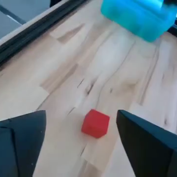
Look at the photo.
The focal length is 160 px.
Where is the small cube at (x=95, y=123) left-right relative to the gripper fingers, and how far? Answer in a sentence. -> The left/right displacement of the small cube at (x=95, y=123) relative to the tool tip is 3.1 cm to the right.
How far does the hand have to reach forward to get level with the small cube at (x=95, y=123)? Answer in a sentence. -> Moving straight along its axis, the tool tip reaches the level of the small cube at (x=95, y=123) after 10.6 cm.
